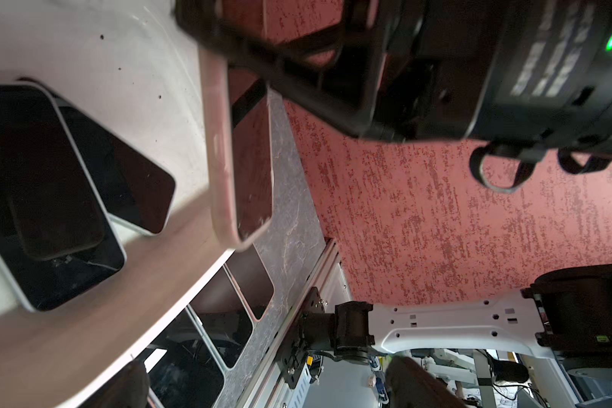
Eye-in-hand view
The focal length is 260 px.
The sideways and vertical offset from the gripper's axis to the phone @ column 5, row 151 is 176mm left and 53mm up.
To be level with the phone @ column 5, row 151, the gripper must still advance 111mm.
